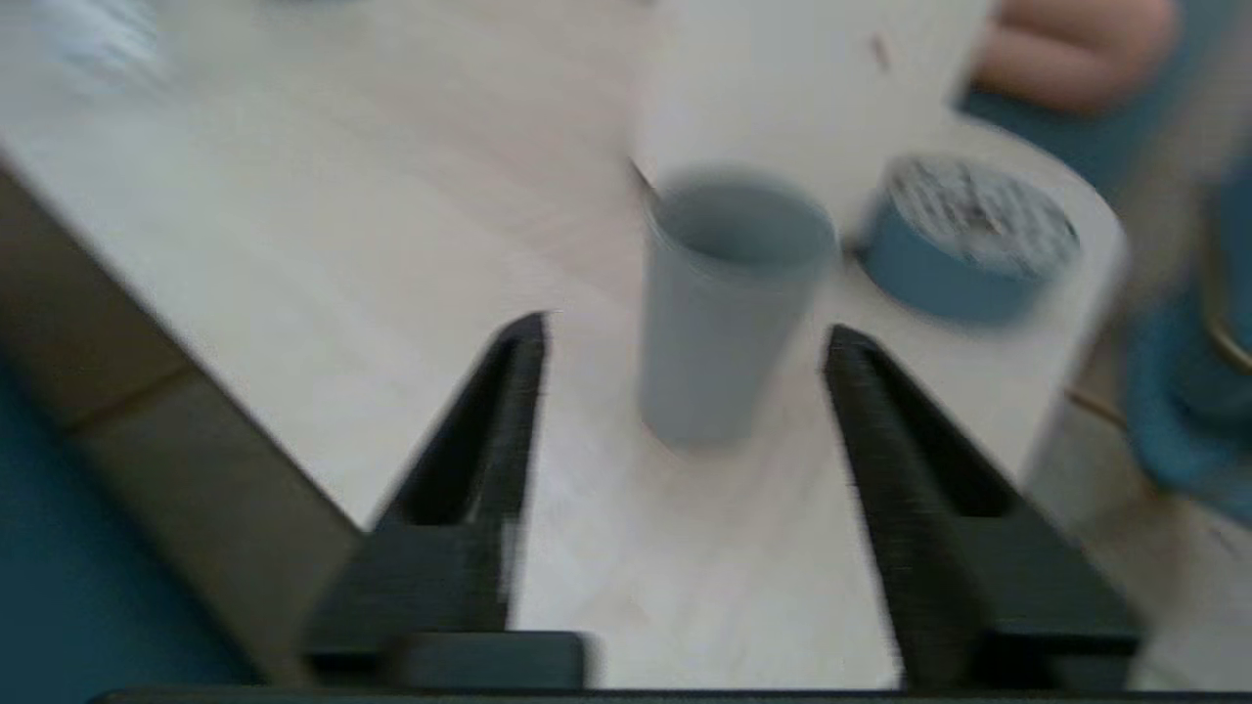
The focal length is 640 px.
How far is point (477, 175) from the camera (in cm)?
51.9
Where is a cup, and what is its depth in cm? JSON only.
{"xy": [729, 303], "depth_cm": 25.4}
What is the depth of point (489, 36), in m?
0.746
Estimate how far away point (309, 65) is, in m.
0.663
